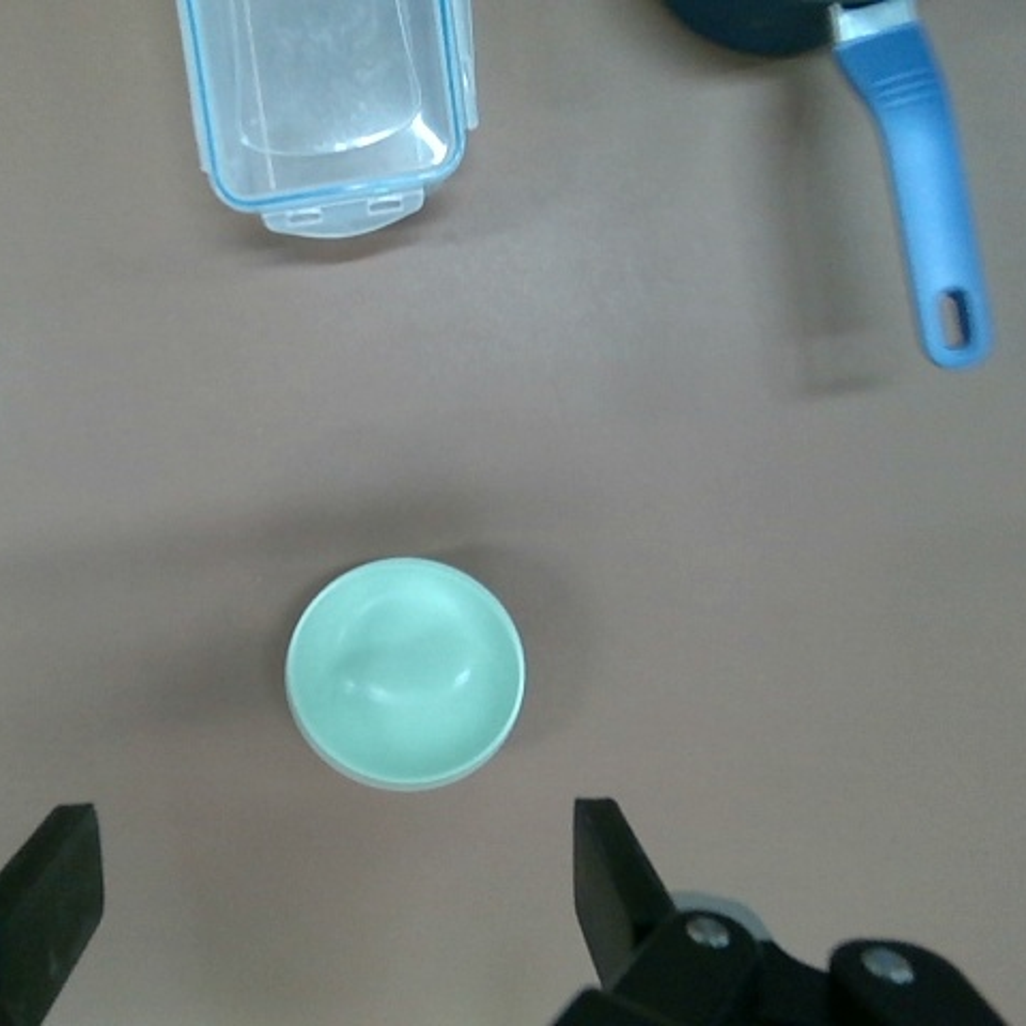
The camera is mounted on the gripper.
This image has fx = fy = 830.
Input: How far does the green bowl lie from the point of view of this shot? A rough figure will do.
Output: About 51cm.
Input: Width across the green bowl, please. A rough figure will do.
Output: About 14cm.
